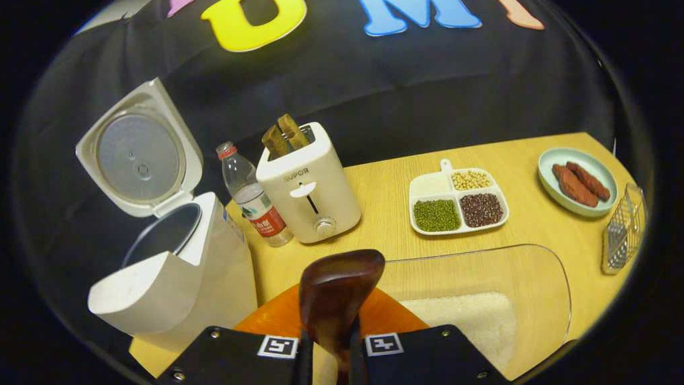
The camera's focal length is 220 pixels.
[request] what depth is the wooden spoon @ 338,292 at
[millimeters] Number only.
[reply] 67
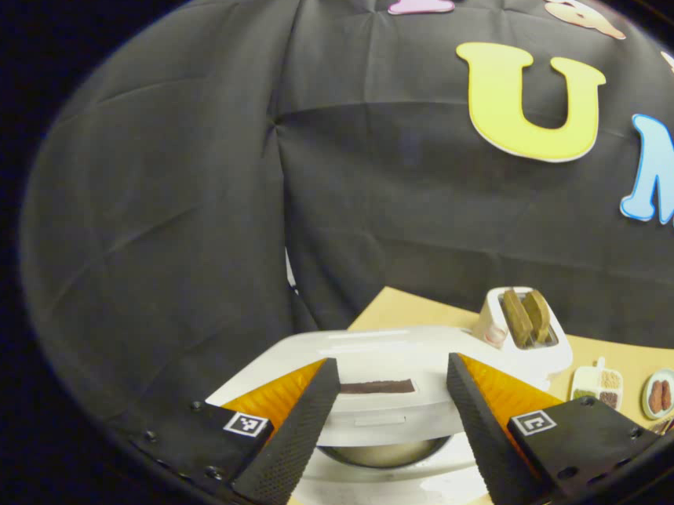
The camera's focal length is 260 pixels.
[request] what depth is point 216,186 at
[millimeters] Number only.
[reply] 626
